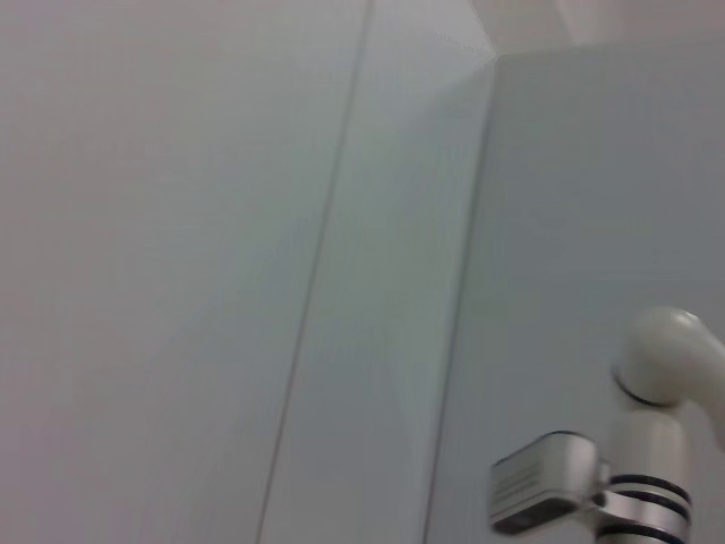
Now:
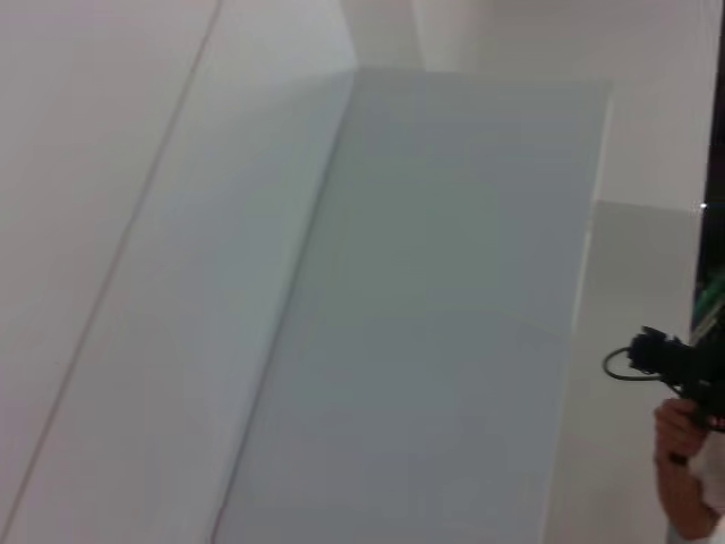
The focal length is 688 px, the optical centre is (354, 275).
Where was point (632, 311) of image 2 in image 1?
out of view
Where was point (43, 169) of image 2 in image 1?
[241, 243]
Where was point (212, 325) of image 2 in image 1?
[394, 338]
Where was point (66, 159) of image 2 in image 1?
[257, 230]
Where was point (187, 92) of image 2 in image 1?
[341, 141]
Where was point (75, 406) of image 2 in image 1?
[295, 428]
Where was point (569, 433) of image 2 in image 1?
out of view
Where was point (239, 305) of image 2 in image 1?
[415, 314]
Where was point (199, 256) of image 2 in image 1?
[374, 280]
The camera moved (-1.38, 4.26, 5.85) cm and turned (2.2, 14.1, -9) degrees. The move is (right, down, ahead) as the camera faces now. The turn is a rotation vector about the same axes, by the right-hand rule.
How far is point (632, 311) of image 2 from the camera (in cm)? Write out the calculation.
Same point in image 1: out of view, so can't triangulate
Estimated depth ≈ 210.4 cm
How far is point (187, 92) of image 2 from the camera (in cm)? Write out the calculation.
Same point in image 1: (341, 141)
Lens distortion: small
With the camera's turn undone = (341, 141) rotated by (-2.2, -14.1, 9) degrees = (189, 150)
Disparity in y = 150 - 92 = 58 px
Pixels from centre = 150 - 275 = -125 px
Depth = (focal length × move down - pixels from centre × move ahead) / disparity = (688 × 4.26 - (-125) × 5.85) / 58 = (2930.88 - (-731.25)) / 58 = 3662.13 / 58 = 63.1 cm
